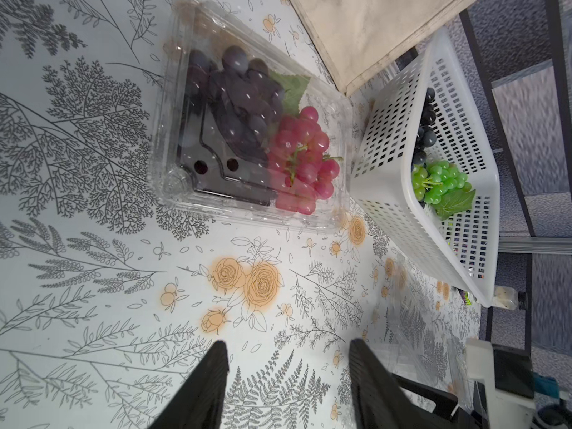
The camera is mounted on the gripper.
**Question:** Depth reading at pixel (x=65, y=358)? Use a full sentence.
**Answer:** Pixel (x=65, y=358) sits 0.153 metres from the camera.

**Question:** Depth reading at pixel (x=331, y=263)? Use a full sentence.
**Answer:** Pixel (x=331, y=263) sits 0.315 metres from the camera.

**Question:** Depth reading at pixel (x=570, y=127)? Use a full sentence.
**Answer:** Pixel (x=570, y=127) sits 0.465 metres from the camera.

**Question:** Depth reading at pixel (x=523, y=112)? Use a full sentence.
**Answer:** Pixel (x=523, y=112) sits 0.472 metres from the camera.

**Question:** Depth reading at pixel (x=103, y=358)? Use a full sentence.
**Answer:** Pixel (x=103, y=358) sits 0.164 metres from the camera.

